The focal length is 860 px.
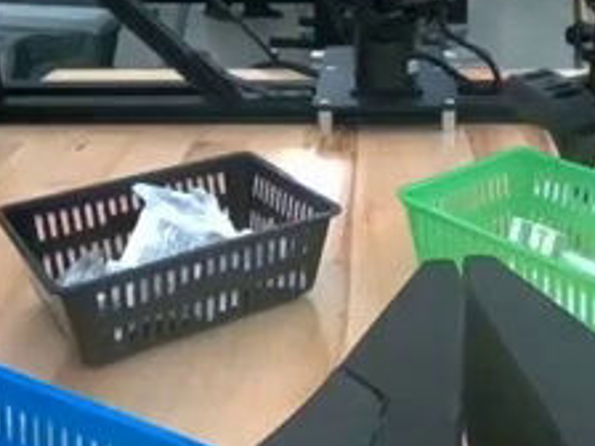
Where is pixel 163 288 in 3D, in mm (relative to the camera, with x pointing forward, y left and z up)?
(436, 64, -31)

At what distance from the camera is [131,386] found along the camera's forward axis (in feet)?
1.395

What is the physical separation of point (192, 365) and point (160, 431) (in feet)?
0.443

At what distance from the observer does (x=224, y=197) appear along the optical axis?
54.2 centimetres

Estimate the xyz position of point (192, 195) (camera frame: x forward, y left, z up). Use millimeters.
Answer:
(500, 58, 17)

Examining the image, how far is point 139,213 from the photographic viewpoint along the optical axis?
1.703ft

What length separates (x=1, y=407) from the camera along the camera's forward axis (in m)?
0.339

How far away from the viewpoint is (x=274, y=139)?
28.90 inches

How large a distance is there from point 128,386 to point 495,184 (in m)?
0.245

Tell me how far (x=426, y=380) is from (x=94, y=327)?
0.369 meters

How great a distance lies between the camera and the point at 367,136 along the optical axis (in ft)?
2.407

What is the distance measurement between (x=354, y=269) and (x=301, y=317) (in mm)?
61

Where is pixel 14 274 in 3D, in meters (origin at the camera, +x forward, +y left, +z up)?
(0.532, 0.164, -0.029)

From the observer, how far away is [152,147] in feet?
2.397

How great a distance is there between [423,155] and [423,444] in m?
0.639

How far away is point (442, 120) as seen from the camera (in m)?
0.747

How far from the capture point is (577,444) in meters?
0.063

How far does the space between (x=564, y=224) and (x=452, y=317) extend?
1.474 feet
